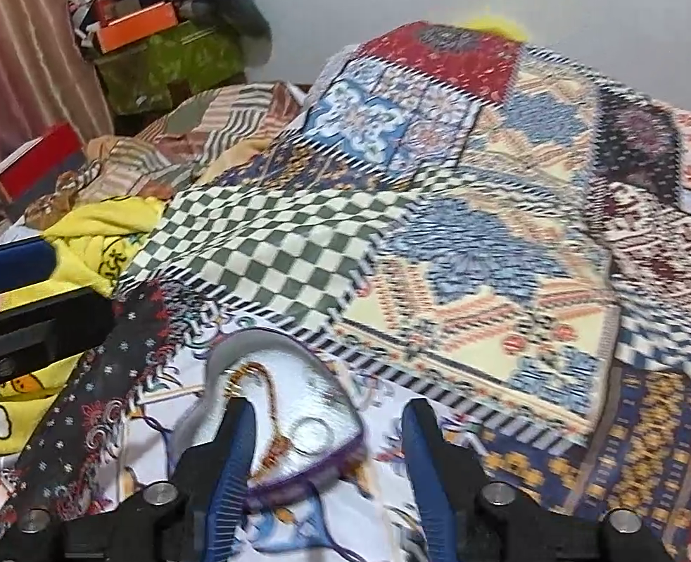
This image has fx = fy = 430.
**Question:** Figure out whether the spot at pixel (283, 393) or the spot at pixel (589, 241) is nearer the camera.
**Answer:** The spot at pixel (283, 393) is in front.

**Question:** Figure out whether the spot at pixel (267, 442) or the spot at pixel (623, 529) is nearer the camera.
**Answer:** The spot at pixel (623, 529) is in front.

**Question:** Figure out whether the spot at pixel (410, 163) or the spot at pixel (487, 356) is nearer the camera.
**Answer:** The spot at pixel (487, 356) is in front.

